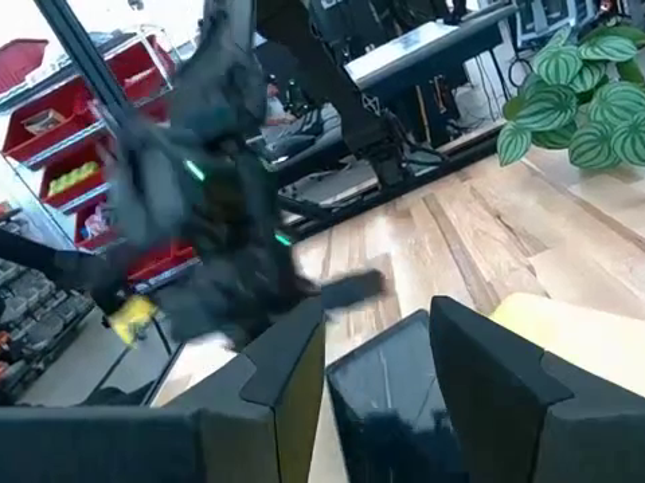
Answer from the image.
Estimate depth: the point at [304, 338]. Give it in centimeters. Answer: roughly 7.9 cm
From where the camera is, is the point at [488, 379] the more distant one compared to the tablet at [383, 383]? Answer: no
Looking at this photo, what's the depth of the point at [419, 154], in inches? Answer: roughly 30.3 in
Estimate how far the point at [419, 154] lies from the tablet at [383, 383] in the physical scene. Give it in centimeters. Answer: roughly 50.8 cm
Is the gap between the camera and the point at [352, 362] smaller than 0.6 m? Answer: yes
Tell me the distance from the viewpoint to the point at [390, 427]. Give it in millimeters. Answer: roughly 312 mm
